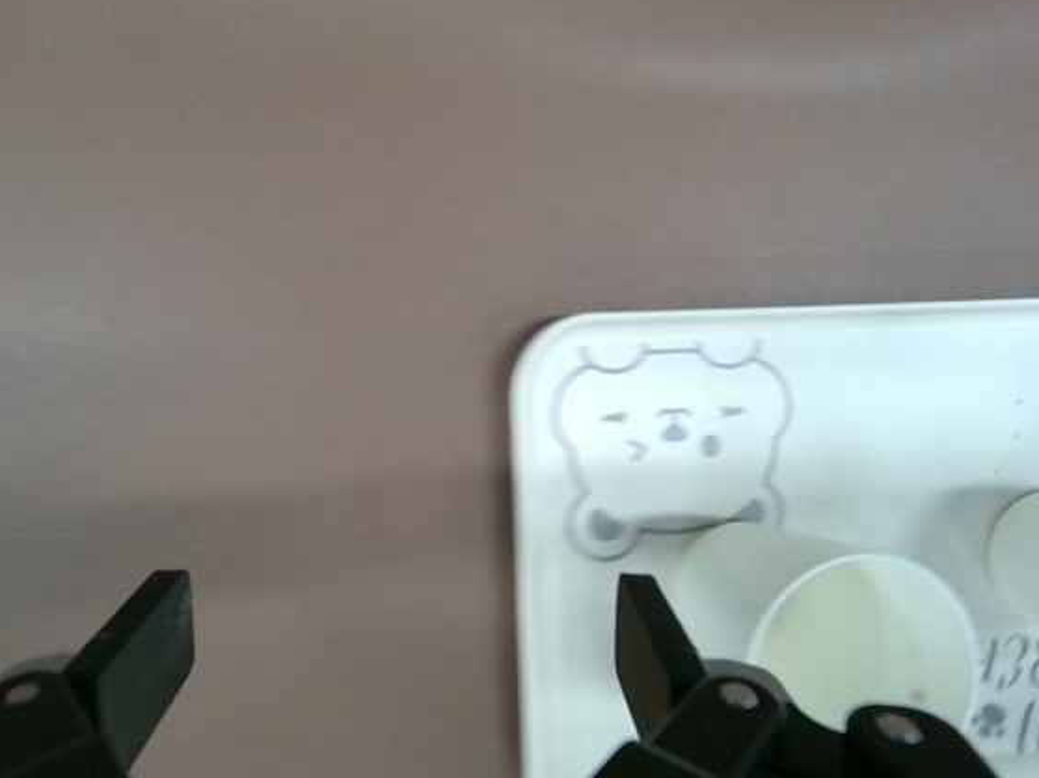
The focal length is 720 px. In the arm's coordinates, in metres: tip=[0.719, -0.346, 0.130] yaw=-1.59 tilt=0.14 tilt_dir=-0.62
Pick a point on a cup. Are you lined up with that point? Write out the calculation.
Cup: pixel (1012, 553)
Spot straight below the gripper: (398, 502)
Error right in the image ≈ 0.255 m
Error up in the image ≈ -0.027 m
Image right, in the arm's axes = (cos(yaw), sin(yaw)) = (cos(-1.59), sin(-1.59)) = (-0.019, -1.000)
Image up, in the arm's axes = (-sin(yaw), cos(yaw)) = (1.000, -0.019)
Move = error right * image right + error up * image up = 0.255 * (-0.019, -1.000) + (-0.027) * (1.000, -0.019) = (-0.032, -0.254) m
Goal = tip + move = (0.719, -0.346) + (-0.032, -0.254) = (0.687, -0.600) m
Distance to move = sqrt((-0.032)^2 + (-0.254)^2) = 0.256 m
Lined up (within 0.02 m)? 0.256 >= 0.02, so no
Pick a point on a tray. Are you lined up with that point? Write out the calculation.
Tray: pixel (863, 425)
Spot straight below the gripper: (398, 502)
Error right in the image ≈ 0.199 m
Error up in the image ≈ 0.027 m
Image right, in the arm's axes = (cos(yaw), sin(yaw)) = (cos(-1.59), sin(-1.59)) = (-0.019, -1.000)
Image up, in the arm's axes = (-sin(yaw), cos(yaw)) = (1.000, -0.019)
Move = error right * image right + error up * image up = 0.199 * (-0.019, -1.000) + 0.027 * (1.000, -0.019) = (0.023, -0.200) m
Goal = tip + move = (0.719, -0.346) + (0.023, -0.200) = (0.742, -0.546) m
Distance to move = sqrt(0.023^2 + (-0.200)^2) = 0.201 m
Lined up (within 0.02 m)? 0.201 >= 0.02, so no
